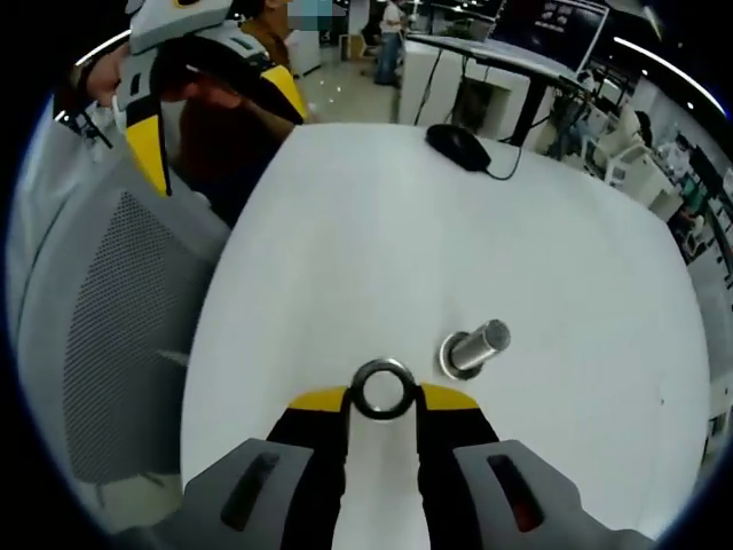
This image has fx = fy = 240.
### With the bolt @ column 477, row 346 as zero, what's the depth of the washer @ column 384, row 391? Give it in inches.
1.5in

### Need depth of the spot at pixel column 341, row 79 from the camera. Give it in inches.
109.5in

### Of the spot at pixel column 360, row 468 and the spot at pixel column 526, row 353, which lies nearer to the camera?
the spot at pixel column 360, row 468

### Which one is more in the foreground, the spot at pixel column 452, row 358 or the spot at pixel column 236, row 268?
the spot at pixel column 452, row 358

